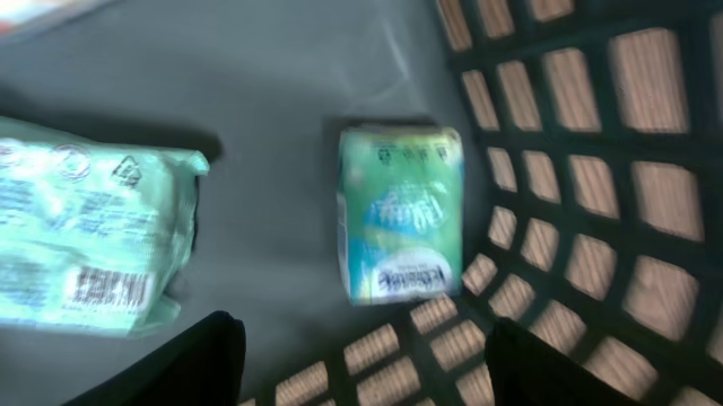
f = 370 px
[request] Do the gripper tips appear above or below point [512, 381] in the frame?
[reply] Above.
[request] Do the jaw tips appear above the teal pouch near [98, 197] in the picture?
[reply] No.
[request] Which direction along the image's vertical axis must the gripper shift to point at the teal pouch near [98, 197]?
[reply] Up.
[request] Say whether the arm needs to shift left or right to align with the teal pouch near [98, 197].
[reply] Left.
